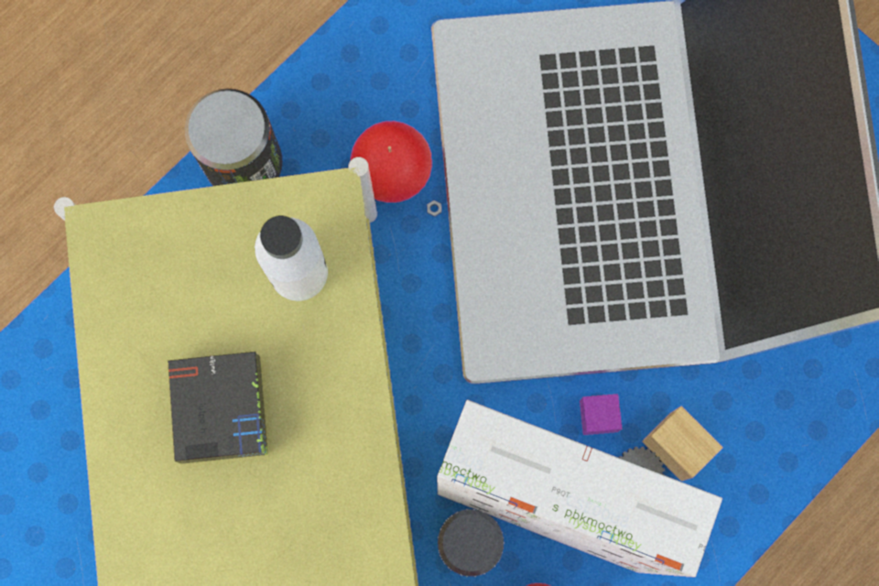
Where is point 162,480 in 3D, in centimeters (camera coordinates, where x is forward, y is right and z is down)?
(106.9, -21.9, 14.8)

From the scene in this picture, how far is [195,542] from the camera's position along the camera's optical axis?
1060 millimetres

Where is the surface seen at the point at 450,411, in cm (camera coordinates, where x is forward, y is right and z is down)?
(123.8, 1.0, 10.9)

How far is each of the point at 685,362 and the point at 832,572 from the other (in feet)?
3.34

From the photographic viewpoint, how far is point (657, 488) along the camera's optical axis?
37.30 inches

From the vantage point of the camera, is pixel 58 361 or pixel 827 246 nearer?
pixel 827 246

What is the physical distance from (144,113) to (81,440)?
111.2 cm

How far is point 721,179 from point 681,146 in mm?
59

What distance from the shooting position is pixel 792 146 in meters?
1.15

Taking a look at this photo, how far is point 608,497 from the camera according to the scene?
3.105 feet

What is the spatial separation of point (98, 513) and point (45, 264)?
121.0cm

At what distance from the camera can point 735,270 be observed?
47.85 inches

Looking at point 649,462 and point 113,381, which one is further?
point 649,462

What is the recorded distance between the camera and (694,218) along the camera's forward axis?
1.26m

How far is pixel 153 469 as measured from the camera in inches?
42.17

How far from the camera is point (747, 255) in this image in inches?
47.29

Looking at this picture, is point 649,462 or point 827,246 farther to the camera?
point 649,462
